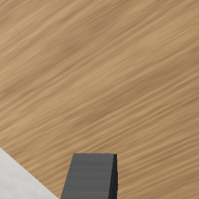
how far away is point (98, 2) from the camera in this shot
19.9 cm or so.
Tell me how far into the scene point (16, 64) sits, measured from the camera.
Somewhere near 23.7 cm.
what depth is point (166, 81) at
Estimated at 22.7 cm.
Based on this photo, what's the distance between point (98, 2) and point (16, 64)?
Around 8.3 cm, point to point.
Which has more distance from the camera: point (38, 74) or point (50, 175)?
Point (50, 175) is the more distant one.
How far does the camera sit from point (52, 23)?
About 21.3 cm.
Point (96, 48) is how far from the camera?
That's 21.9 cm.
